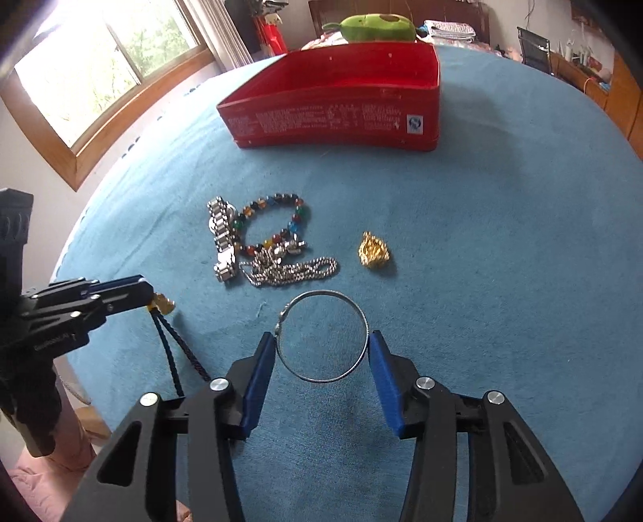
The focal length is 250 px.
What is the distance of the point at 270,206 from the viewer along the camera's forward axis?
0.700 ft

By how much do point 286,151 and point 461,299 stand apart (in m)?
0.225

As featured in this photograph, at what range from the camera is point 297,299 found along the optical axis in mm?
165

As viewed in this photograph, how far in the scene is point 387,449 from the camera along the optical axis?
0.371 ft

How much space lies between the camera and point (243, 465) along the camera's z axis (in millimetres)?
124

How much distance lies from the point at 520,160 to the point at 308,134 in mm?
228

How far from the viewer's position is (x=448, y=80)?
26.7 cm

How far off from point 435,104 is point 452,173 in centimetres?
6.4

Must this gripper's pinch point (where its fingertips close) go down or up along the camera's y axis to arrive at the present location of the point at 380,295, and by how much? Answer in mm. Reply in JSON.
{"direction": "up", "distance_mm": 23}

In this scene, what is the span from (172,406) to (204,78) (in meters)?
2.152

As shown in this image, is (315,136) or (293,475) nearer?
(293,475)

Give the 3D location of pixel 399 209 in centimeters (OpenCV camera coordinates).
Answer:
(6.0, -5.0, 17.9)

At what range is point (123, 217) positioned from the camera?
0.304 m

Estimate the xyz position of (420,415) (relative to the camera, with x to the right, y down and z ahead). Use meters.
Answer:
(0.030, 0.043, 0.062)

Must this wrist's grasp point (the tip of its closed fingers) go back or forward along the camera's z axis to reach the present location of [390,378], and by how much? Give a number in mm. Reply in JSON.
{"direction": "back", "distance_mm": 49}

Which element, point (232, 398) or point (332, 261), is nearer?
point (232, 398)

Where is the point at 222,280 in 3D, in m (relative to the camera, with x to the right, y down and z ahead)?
(-0.080, 0.005, 0.189)

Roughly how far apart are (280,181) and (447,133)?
0.184 metres

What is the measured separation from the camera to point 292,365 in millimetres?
149

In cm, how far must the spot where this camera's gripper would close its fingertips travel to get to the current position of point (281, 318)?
4.3

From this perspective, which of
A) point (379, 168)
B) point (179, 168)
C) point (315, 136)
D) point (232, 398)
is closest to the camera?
point (232, 398)

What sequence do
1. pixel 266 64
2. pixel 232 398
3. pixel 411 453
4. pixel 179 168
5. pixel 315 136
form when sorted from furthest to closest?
1. pixel 266 64
2. pixel 179 168
3. pixel 315 136
4. pixel 411 453
5. pixel 232 398

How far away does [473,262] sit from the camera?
14.7cm

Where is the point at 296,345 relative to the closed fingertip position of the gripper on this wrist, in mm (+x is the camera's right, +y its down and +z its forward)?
(-17, 10, 25)

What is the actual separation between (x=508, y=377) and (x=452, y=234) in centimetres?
10.7

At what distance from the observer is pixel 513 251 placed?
141mm
